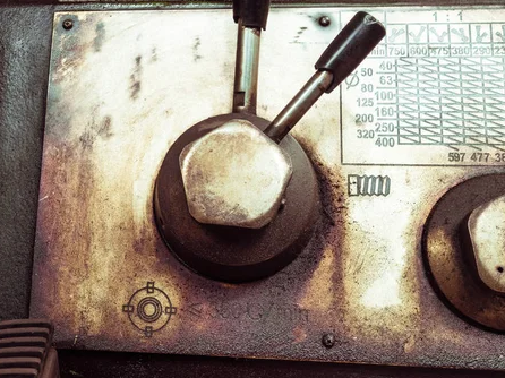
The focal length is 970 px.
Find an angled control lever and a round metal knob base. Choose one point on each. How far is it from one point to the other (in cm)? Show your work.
Angled control lever: pixel (264, 148), depth ≈ 53.3 cm
Round metal knob base: pixel (463, 269), depth ≈ 56.5 cm
Offset in the image plane ≈ 13.5 cm
Depth offset = 56.5 - 53.3 = 3.2 cm
Total distance = √(offset in the image plane² + depth offset²) = √(13.5² + 3.2²) = 13.9 cm
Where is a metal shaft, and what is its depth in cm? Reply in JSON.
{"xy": [246, 70], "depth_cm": 58.5}
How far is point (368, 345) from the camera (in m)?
0.577
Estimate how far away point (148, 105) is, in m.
0.616
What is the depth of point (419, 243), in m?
0.586
